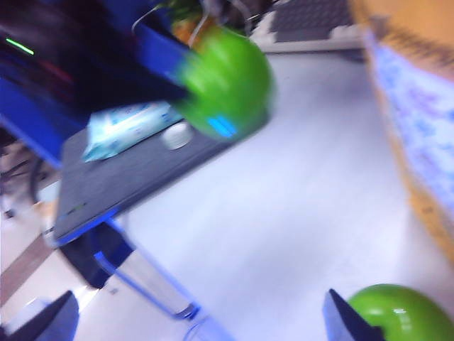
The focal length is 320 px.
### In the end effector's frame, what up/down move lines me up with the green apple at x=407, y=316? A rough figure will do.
10 cm down.

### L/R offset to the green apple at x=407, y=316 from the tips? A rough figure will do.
11 cm to the right.

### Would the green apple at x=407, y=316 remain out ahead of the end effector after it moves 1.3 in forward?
Yes.

